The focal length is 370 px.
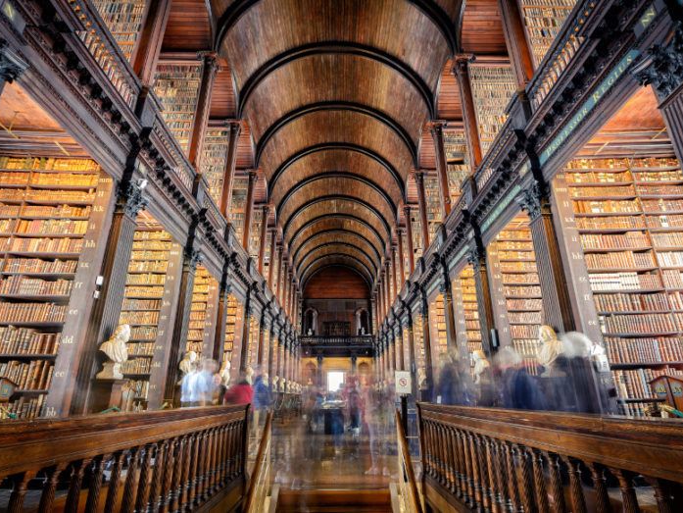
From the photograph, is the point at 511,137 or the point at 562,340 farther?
the point at 511,137

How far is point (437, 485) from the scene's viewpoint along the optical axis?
11.4 ft

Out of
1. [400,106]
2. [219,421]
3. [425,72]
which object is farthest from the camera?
[400,106]

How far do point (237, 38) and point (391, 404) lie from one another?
1169 centimetres

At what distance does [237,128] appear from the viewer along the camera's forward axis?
32.0 ft

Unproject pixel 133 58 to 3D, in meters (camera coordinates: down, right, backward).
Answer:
(-2.82, -2.95, -5.26)

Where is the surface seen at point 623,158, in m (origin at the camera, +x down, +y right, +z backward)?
(-1.40, 4.02, -5.22)

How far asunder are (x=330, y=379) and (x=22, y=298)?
71.1ft

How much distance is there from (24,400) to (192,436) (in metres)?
3.23

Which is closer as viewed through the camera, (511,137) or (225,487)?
(225,487)

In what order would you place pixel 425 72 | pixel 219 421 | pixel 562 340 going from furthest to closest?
1. pixel 425 72
2. pixel 562 340
3. pixel 219 421

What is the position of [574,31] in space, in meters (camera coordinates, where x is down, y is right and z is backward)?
(-2.42, 2.51, -3.95)

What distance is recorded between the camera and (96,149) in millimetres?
4328

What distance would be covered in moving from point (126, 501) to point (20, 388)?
3753mm

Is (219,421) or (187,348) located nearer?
(219,421)

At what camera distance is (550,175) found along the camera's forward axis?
474cm

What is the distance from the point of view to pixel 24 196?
5.31 meters

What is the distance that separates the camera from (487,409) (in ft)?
7.76

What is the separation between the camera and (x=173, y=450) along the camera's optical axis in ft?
8.05

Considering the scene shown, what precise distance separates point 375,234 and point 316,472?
16.7 m

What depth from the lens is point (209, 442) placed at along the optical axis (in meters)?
3.07

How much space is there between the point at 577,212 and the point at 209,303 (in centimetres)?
721

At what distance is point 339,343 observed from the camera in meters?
23.1
